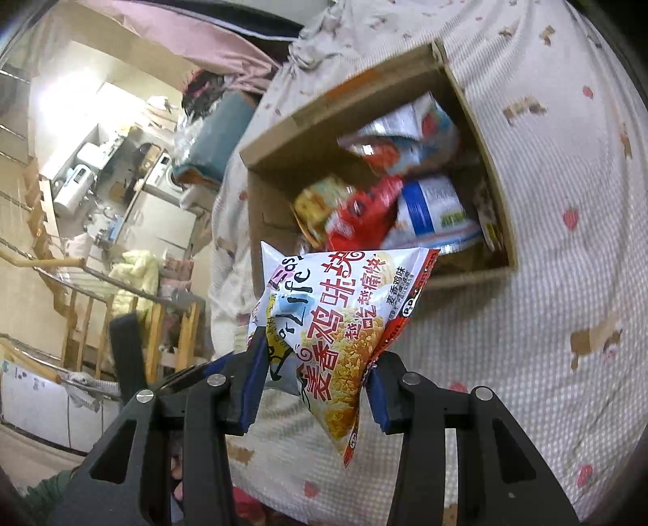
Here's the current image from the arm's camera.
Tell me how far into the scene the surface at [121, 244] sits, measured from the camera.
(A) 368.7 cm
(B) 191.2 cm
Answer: (B) 191.2 cm
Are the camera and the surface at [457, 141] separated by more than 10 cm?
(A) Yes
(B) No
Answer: (A) Yes
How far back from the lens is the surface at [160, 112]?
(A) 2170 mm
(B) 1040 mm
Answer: (A) 2170 mm
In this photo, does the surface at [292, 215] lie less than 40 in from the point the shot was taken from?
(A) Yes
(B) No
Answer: (A) Yes
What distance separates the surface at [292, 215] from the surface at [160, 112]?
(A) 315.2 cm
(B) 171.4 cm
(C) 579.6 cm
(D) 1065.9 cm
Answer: (A) 315.2 cm
